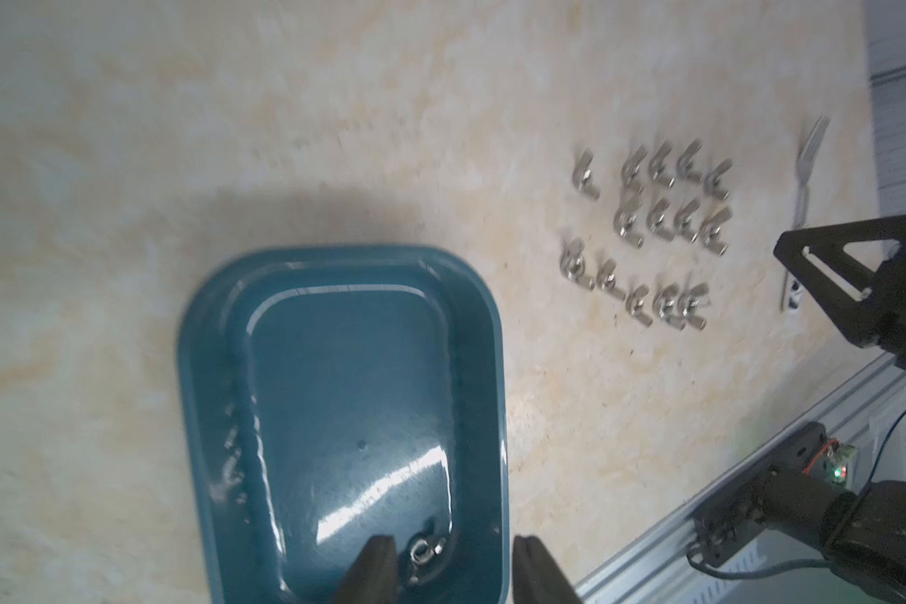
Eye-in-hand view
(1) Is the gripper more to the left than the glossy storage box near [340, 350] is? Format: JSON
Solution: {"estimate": false}
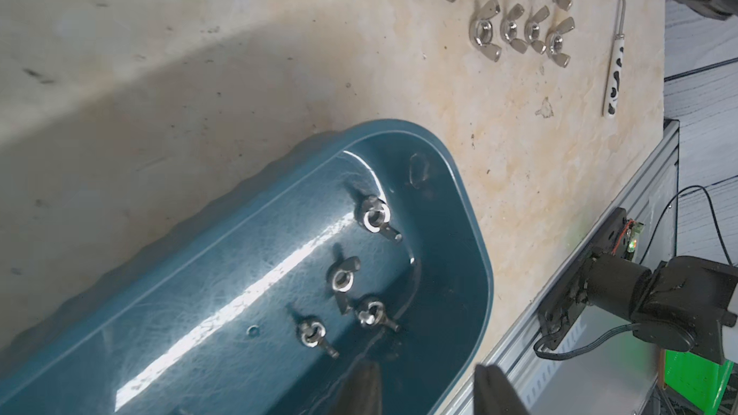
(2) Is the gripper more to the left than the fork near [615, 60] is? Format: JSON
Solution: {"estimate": true}
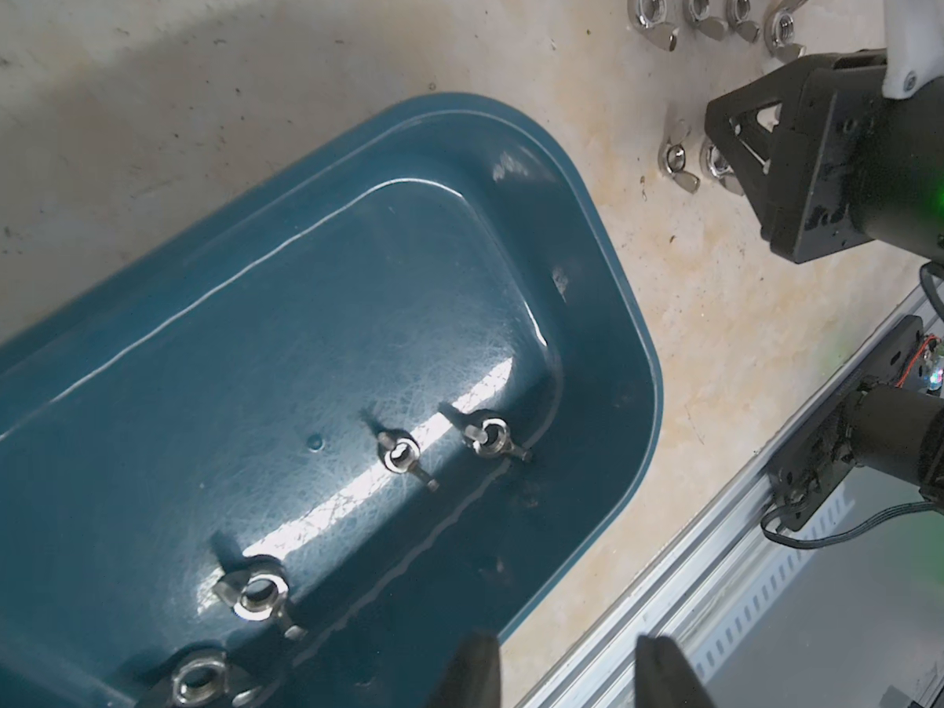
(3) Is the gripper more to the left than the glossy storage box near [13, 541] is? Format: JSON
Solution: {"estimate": false}
